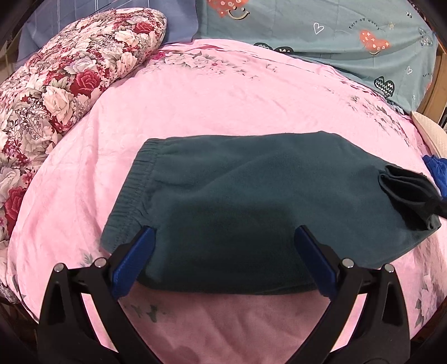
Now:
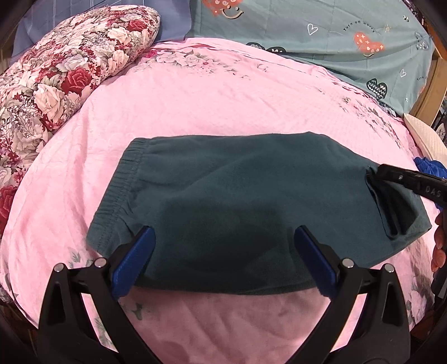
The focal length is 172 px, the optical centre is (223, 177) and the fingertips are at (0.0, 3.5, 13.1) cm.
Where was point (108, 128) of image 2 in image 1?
[119, 130]
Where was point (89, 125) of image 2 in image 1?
[100, 126]
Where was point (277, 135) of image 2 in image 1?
[291, 135]
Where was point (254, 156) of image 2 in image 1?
[269, 156]
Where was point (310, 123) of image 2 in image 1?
[320, 123]
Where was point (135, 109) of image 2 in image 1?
[145, 111]
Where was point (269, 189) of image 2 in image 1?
[285, 189]
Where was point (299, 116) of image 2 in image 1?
[309, 116]
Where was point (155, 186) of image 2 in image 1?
[170, 187]
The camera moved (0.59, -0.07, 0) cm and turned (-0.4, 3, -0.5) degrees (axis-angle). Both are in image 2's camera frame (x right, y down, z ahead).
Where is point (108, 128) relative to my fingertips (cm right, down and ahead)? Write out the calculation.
Same point in image 1: (119, 130)
Lens distortion: too large to triangulate
Estimated depth ≈ 19.2 cm
Right of the camera ≈ -15.9 cm
Down from the camera ≈ -6.8 cm
From the fingertips = (right, down, depth) - fingertips = (-15.9, -6.8, 19.2) - (0.0, 3.5, 13.1) = (-15.9, -10.3, 6.1) cm
Would the fingertips close on that exact spot? no
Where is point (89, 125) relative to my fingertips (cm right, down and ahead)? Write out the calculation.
Same point in image 1: (100, 126)
Lens distortion: too large to triangulate
Estimated depth ≈ 19.2 cm
Right of the camera ≈ -20.2 cm
Down from the camera ≈ -7.9 cm
From the fingertips = (right, down, depth) - fingertips = (-20.2, -7.9, 19.2) - (0.0, 3.5, 13.1) = (-20.2, -11.4, 6.1) cm
Would the fingertips close on that exact spot? no
